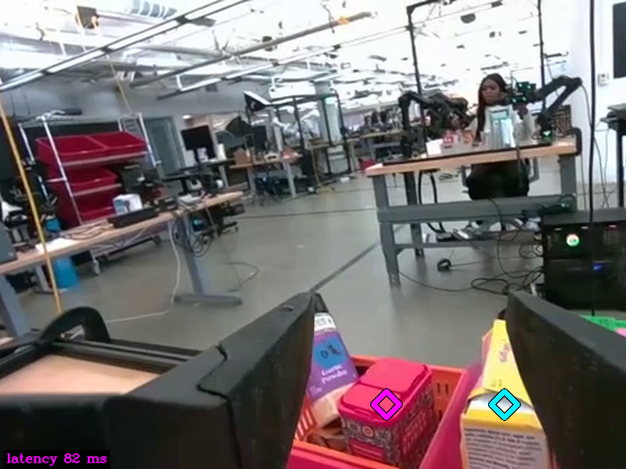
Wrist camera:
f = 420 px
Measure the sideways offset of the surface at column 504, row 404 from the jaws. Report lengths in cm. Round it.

right 5

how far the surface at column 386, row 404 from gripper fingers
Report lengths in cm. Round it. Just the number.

19

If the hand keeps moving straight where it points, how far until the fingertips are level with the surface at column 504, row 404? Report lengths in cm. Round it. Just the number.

6

